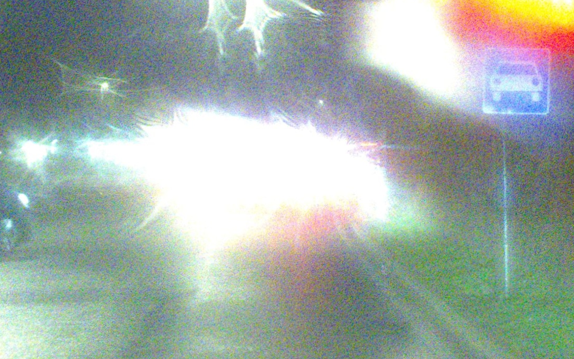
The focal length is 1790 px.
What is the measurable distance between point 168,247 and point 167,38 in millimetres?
8912

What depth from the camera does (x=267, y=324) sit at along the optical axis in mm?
15867

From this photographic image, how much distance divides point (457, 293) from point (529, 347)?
3438mm

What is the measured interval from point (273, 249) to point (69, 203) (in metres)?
36.7

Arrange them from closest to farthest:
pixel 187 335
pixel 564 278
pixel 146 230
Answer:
pixel 187 335 < pixel 564 278 < pixel 146 230

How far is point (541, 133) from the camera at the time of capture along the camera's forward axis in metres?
16.3

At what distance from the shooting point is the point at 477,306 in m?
16.5

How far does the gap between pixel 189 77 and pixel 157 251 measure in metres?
7.57

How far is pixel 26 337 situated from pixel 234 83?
63175mm

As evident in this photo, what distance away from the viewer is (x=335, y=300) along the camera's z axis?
60.5 ft

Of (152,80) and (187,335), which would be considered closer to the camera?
(187,335)

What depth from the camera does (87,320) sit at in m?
16.5

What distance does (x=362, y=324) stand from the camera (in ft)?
52.7

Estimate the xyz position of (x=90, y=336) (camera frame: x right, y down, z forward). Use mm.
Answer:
(-1589, 1263, 14465)

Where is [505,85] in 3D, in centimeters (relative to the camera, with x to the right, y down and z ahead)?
(198, -85, 1632)

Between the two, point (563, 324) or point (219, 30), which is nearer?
point (563, 324)

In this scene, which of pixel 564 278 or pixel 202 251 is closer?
pixel 564 278

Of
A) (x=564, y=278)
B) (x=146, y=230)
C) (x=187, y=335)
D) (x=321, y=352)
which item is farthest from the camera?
(x=146, y=230)

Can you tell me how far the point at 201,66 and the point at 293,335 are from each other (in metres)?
62.6

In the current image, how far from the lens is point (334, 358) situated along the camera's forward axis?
13402mm

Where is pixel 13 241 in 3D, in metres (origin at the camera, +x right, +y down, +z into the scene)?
(-3.80, 0.86, 24.85)

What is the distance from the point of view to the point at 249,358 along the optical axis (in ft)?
43.4

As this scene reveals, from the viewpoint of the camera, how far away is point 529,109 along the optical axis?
53.4 ft
